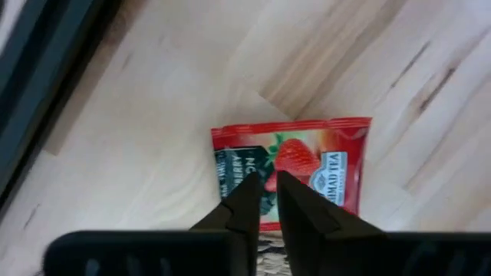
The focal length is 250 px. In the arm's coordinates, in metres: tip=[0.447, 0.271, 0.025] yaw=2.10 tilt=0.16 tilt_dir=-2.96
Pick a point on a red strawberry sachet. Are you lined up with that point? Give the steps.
Red strawberry sachet: pixel (314, 149)
Spot straight below the gripper: (263, 167)
Gap right in the image ≈ 0.022 m
Gap up in the image ≈ 0.014 m
Image right, in the arm's axes = (cos(yaw), sin(yaw)) = (cos(2.10), sin(2.10)) = (-0.505, 0.863)
Image up, in the arm's axes = (-sin(yaw), cos(yaw)) = (-0.863, -0.505)
Move = gap right · image right + gap up · image up = 0.022 · (-0.505, 0.863) + 0.014 · (-0.863, -0.505) = (-0.023, 0.012) m
New position = tip + move = (0.447, 0.271) + (-0.023, 0.012) = (0.424, 0.283) m
Distance to move = √((-0.023)² + 0.012²) = 0.026 m
Lined up (within 0.02 m)? 0.026 ≥ 0.02, so no
